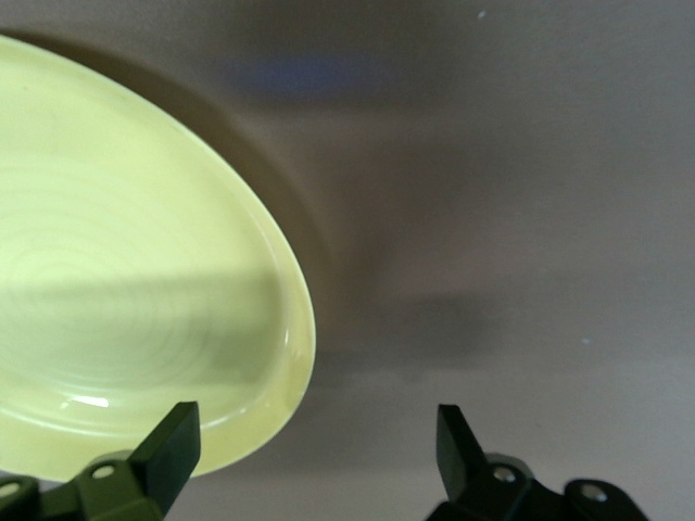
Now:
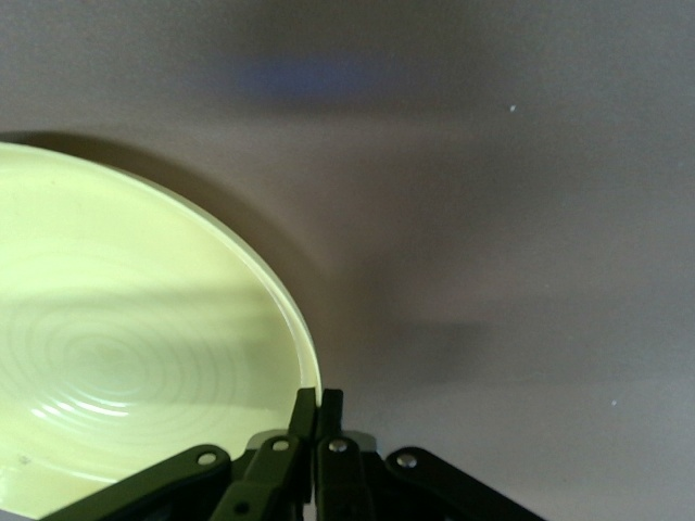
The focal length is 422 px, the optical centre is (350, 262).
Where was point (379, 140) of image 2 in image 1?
[345, 51]
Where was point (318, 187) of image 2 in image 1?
[284, 104]
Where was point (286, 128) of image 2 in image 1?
[248, 37]
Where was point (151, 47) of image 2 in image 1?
out of view
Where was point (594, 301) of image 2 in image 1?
[566, 231]
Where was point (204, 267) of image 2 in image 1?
[167, 194]
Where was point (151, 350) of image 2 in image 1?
[114, 289]
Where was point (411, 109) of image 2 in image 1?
[377, 16]
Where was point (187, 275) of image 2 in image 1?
[149, 203]
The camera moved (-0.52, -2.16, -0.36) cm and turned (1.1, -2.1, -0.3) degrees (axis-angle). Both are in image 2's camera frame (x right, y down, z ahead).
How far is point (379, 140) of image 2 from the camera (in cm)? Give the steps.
Same point in image 1: (345, 51)
Lens distortion: small
Corrected for the turn = (345, 51) rotated by (-1.1, 2.1, 0.3) degrees = (362, 61)
Parallax in y = 61 − 140 = -79 px
Pixels from centre = 61 − 262 = -201 px
Depth = (focal length × move down − pixels from centre × move ahead) / parallax = (422 × (-2.16) − (-201) × (-0.36)) / (-79) = (-911.52 − 72.36) / (-79) = -983.88 / (-79) = 12.5 cm
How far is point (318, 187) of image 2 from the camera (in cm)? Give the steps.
Same point in image 1: (284, 104)
Lens distortion: small
Corrected for the turn = (284, 104) rotated by (-1.1, 2.1, 0.3) degrees = (301, 114)
Parallax in y = 114 − 187 = -73 px
Pixels from centre = 114 − 262 = -148 px
Depth = (focal length × move down − pixels from centre × move ahead) / parallax = (422 × (-2.16) − (-148) × (-0.36)) / (-73) = (-911.52 − 53.28) / (-73) = -964.8 / (-73) = 13.2 cm
